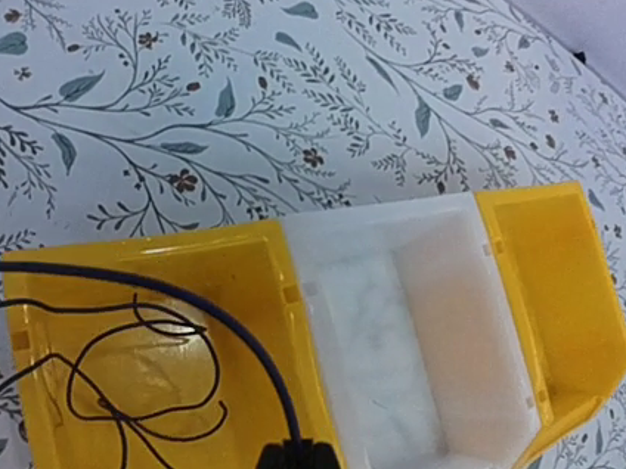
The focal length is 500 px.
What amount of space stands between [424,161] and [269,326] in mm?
210

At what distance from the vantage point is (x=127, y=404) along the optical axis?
0.776ft

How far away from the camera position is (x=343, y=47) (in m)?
0.381

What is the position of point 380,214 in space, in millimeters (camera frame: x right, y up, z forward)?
(33, 10, 247)

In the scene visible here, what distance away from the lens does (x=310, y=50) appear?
36.5cm

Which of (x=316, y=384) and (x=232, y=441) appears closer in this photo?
(x=316, y=384)

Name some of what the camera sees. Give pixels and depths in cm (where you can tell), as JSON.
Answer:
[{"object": "single black cable", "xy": [124, 407]}, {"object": "white bin", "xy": [420, 230], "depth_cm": 27.7}]

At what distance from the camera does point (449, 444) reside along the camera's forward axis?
304mm

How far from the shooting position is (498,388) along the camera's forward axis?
0.263 metres

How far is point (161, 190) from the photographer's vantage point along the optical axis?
28.4 cm

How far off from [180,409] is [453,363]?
16.2 centimetres

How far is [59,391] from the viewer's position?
22.0 centimetres

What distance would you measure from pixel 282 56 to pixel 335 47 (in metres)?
0.050

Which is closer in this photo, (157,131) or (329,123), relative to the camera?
(157,131)

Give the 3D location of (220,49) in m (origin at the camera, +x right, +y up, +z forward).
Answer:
(-0.064, 0.129, 0.331)

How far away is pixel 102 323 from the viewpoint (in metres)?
0.243

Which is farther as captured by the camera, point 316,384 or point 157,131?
point 157,131

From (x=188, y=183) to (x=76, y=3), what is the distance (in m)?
0.156
